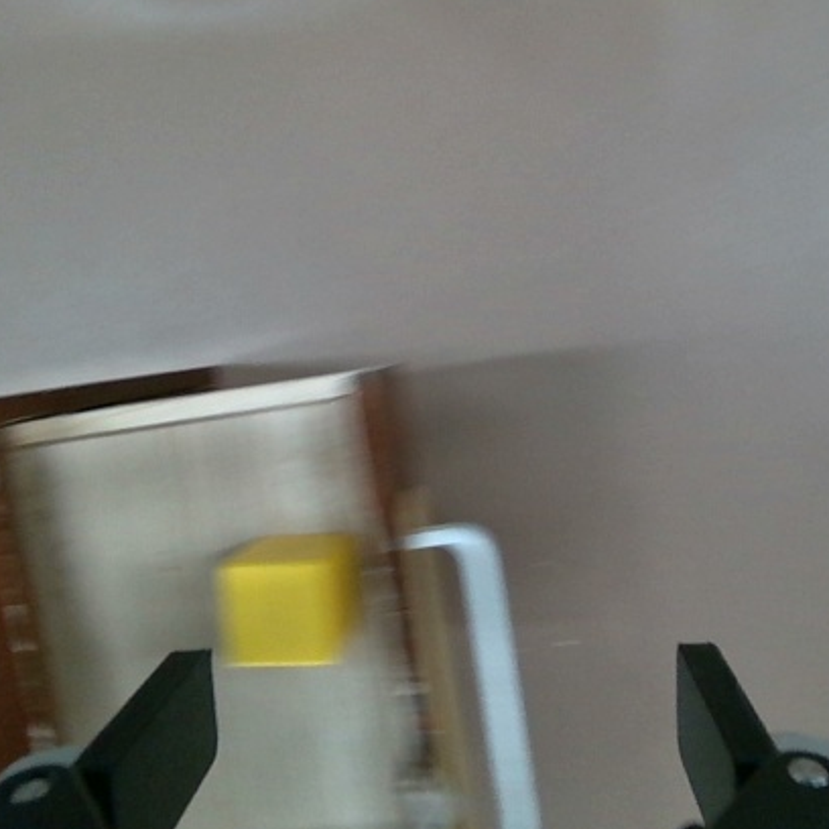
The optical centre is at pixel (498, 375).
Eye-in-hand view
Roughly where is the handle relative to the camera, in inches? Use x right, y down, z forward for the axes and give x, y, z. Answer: [-0.6, 3.2, 15.1]
